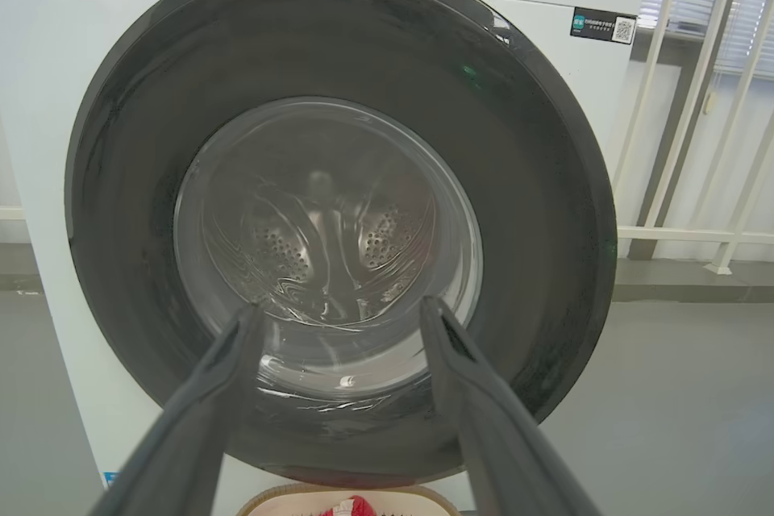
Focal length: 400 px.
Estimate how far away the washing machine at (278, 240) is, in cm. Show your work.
Real size ≈ 49.0 cm
Opposite edges: (31, 240), (616, 240)
Size in the image = 616 − 31 = 585 px
Distance from the camera = focal length × real size / size in the image = 400 × 49.0 / 585 = 33.5 cm
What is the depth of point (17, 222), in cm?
114.0
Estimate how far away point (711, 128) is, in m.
1.068
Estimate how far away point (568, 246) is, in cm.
28.2
